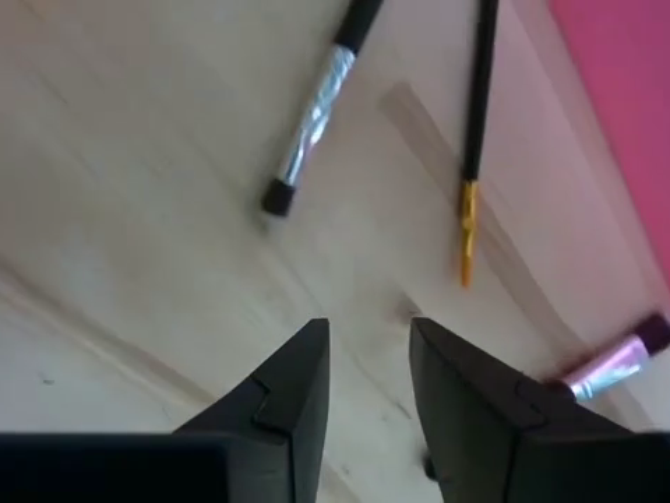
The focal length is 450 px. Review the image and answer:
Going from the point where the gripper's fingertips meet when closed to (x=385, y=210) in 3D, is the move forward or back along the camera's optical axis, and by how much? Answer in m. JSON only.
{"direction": "forward", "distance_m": 0.043}

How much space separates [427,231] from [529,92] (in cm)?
6.0

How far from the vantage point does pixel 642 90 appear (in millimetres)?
145

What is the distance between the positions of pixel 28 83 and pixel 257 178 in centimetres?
6.1

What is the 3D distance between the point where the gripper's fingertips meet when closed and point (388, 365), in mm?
68

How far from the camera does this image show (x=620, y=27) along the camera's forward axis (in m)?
0.135

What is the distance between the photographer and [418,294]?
16.8 centimetres

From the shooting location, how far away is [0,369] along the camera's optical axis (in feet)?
0.412

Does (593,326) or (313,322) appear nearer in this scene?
(313,322)

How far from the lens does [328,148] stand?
0.459 ft

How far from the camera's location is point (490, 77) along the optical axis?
0.496 ft

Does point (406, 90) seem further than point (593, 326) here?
No

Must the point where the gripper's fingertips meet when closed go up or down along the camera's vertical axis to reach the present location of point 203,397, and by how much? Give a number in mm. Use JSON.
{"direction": "down", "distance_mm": 29}

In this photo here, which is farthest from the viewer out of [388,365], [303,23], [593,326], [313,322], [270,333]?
[593,326]

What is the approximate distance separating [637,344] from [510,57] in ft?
0.487

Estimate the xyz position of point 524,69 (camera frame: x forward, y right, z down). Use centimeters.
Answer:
(15.5, 6.5, -6.3)

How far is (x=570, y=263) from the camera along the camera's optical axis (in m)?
0.190

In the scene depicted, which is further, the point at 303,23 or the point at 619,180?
the point at 619,180

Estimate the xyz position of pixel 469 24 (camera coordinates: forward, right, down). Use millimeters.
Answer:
(144, 43, -72)

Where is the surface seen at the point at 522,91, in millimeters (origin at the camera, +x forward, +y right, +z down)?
(158, 65, -56)

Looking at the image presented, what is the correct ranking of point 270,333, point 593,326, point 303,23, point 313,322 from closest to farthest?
1. point 313,322
2. point 303,23
3. point 270,333
4. point 593,326

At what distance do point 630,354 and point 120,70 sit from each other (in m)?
0.235

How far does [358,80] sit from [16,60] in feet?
0.291

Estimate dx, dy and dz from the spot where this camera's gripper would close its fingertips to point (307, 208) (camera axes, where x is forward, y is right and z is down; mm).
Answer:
(34, -18, -34)

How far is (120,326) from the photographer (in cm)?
13.4

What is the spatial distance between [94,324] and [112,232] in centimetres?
2.8

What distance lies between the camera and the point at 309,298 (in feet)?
0.500
